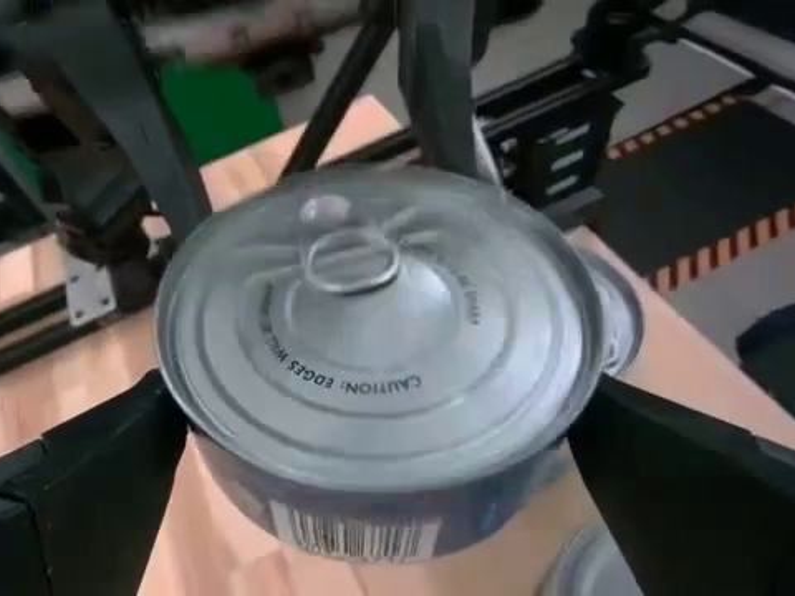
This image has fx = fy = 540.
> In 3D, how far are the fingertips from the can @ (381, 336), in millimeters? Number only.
20
